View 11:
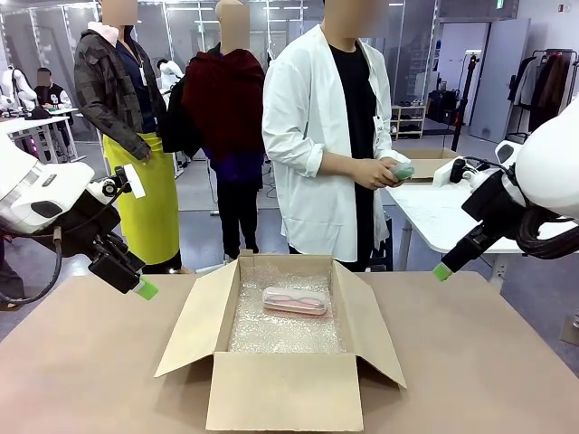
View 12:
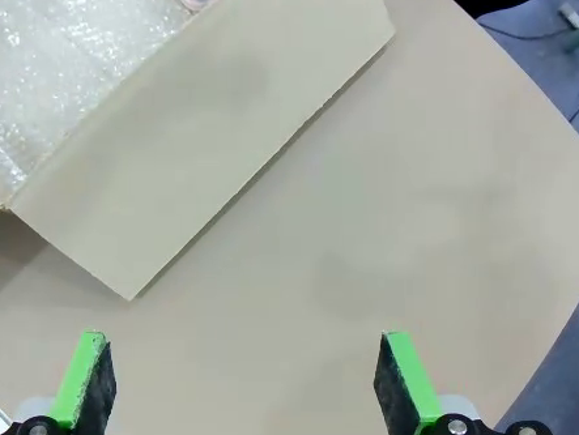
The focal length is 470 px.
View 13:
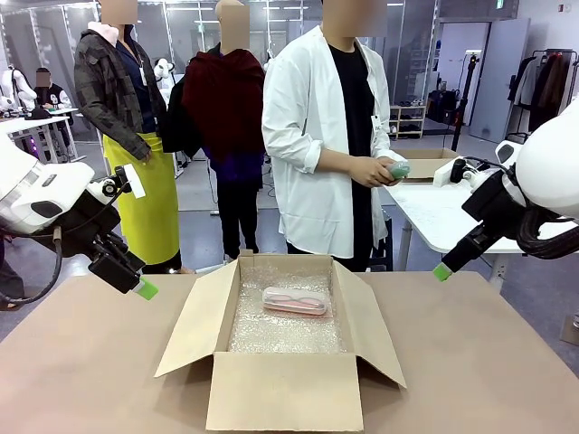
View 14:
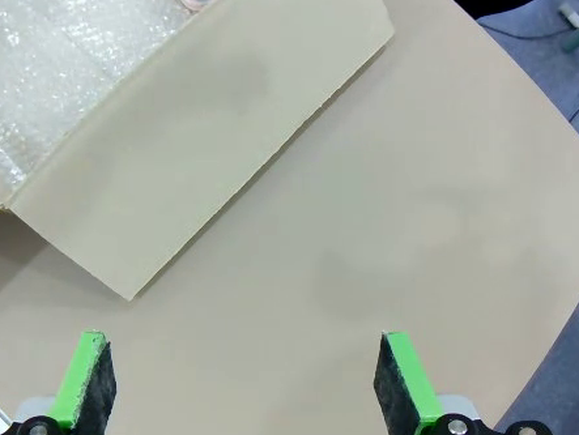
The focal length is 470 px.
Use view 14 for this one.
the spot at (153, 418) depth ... 35.8 cm
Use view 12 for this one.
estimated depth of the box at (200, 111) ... 32.5 cm
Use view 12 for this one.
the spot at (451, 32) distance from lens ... 44.0 cm
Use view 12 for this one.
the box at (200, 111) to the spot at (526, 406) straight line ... 139.4 cm
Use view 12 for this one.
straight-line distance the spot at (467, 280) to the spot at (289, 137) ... 20.8 cm
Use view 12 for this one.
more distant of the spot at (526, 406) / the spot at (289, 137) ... the spot at (526, 406)
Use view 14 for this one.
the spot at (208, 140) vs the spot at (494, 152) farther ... the spot at (494, 152)
